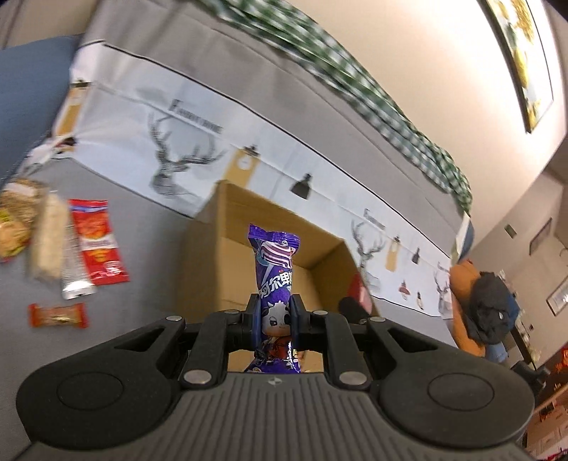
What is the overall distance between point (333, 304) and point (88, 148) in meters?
0.572

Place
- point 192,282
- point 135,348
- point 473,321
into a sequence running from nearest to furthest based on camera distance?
point 135,348, point 192,282, point 473,321

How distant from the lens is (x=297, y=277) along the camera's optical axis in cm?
52.5

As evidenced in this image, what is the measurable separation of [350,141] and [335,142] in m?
0.051

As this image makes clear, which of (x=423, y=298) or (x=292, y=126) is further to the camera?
(x=423, y=298)

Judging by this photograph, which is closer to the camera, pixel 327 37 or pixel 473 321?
pixel 327 37

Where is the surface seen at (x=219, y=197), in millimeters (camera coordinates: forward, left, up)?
(346, 77, 54)

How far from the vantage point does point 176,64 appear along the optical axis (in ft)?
1.438

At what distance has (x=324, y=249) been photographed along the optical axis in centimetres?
52.4

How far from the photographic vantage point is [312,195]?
2.285 ft

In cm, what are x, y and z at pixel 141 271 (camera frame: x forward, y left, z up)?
(33.3, 19.0, -4.8)

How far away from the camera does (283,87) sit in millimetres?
545

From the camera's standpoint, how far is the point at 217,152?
0.558 meters

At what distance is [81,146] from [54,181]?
0.420ft

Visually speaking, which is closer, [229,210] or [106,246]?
[106,246]

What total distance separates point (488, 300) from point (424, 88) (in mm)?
1039

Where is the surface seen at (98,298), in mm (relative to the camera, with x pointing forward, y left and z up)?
(262, 217, -74)

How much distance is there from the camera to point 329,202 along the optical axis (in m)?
0.725

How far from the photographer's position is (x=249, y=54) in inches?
18.88

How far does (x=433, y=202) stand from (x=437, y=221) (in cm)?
11.0

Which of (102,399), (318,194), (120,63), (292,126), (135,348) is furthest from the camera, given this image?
(318,194)

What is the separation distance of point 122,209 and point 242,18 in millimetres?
466

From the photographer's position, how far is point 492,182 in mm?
1211
